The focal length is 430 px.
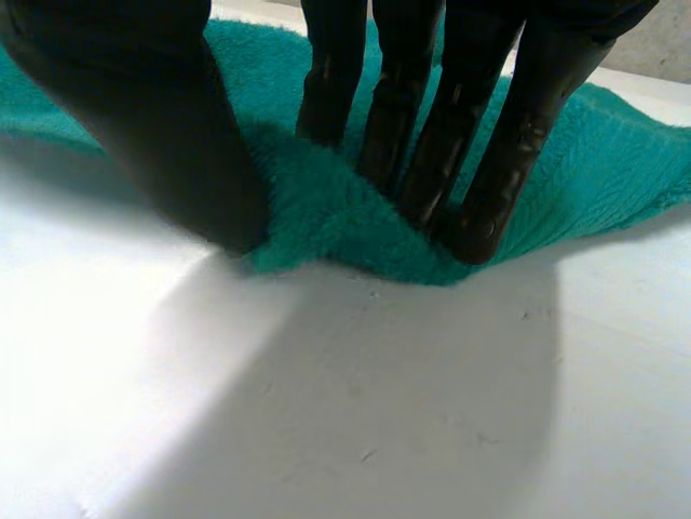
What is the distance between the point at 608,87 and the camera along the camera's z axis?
1.522ft

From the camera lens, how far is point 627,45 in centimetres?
51.1

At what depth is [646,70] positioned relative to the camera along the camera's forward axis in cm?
51.4

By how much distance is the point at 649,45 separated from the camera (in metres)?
0.503
